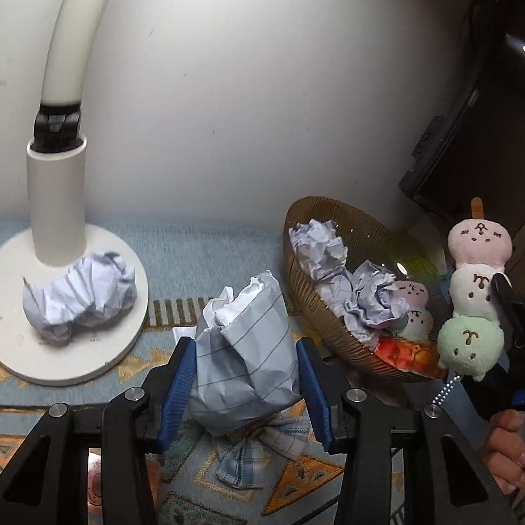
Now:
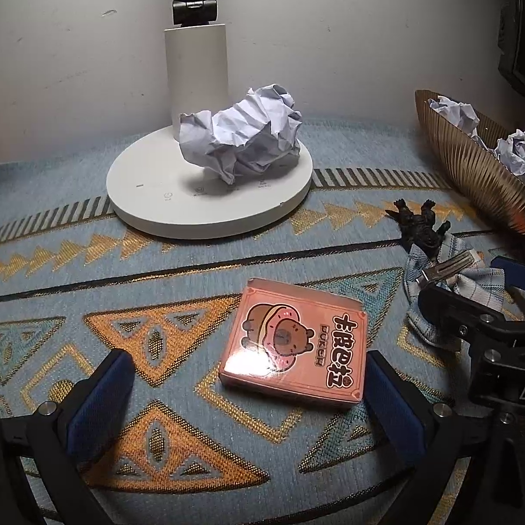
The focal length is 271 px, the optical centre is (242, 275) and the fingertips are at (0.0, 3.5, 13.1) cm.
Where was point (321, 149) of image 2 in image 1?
[170, 270]
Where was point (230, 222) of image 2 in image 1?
[64, 378]
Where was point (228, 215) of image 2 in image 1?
[62, 371]
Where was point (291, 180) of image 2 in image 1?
[121, 332]
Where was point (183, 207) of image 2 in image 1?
[30, 358]
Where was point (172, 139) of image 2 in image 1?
[32, 255]
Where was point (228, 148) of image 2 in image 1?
[57, 325]
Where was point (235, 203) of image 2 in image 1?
[68, 363]
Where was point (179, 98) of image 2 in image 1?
[36, 224]
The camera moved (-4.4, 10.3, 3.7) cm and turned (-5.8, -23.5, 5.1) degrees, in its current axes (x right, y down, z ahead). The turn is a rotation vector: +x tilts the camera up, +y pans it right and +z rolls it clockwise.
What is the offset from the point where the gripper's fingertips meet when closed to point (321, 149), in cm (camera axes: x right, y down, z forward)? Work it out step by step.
In image 1: (170, 270)
Lens distortion: too large to triangulate
Depth: about 26.0 cm
Right of the camera: about 8.5 cm
Down from the camera: about -13.5 cm
Offset = (right, down, depth) - fingertips = (8.5, -13.5, 26.0) - (0.0, 3.5, 13.1) = (8.5, -17.0, 12.9) cm
Between the fingers? no
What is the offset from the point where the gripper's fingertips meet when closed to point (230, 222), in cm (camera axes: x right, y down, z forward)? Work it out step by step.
In image 1: (64, 378)
Lens distortion: too large to triangulate
Depth: about 17.5 cm
Right of the camera = (x - centre x) * depth / focal length = (230 - 242) * 17.5 / 271 = -0.8 cm
Down from the camera = (y - centre y) * depth / focal length = (222 - 275) * 17.5 / 271 = -3.4 cm
Offset = (right, down, depth) - fingertips = (-0.8, -3.4, 17.5) - (0.0, 3.5, 13.1) = (-0.8, -6.9, 4.4) cm
Between the fingers? no
